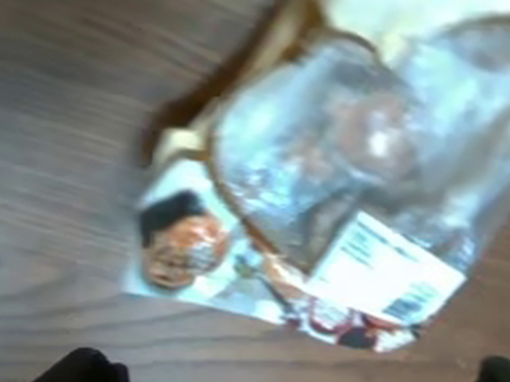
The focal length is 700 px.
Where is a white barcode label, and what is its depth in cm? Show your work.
Position in the image: (382, 277)
Opposite edges: (331, 248), (432, 313)
Size in the image = √((432 - 331)² + (313 - 248)²) = 120 px
Physical size ≈ 4.8 cm
Distance = focal length × physical size / size in the image = 700 × 4.8 / 120 = 28.0 cm
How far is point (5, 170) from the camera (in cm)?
26.6
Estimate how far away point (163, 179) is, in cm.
25.5
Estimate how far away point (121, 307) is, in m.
0.302
